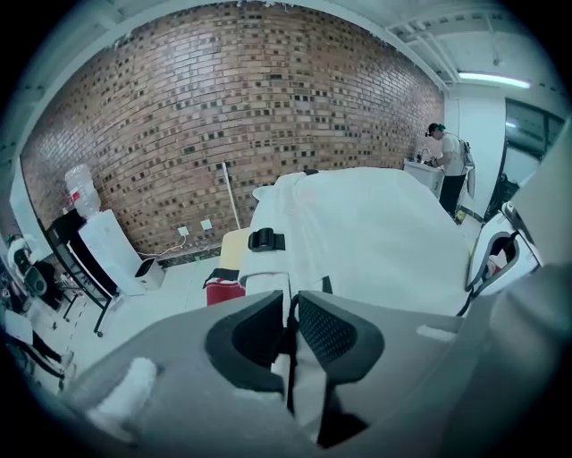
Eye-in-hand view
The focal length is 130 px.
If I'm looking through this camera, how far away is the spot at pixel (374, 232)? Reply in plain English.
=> 0.156 metres or so.
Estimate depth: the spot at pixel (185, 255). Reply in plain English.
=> That's 1.209 metres.
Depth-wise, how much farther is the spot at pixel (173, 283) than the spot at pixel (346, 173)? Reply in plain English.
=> The spot at pixel (173, 283) is farther by 0.839 metres.
